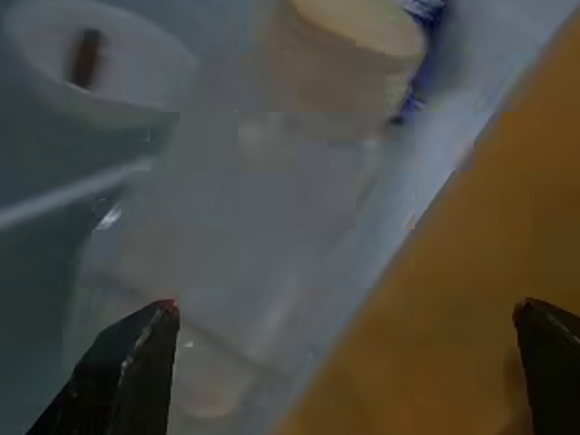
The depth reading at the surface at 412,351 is 12.7 cm.
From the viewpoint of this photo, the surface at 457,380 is 11.9 cm away.
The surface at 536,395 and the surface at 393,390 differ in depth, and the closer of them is the surface at 536,395.
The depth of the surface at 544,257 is 10.9 cm.
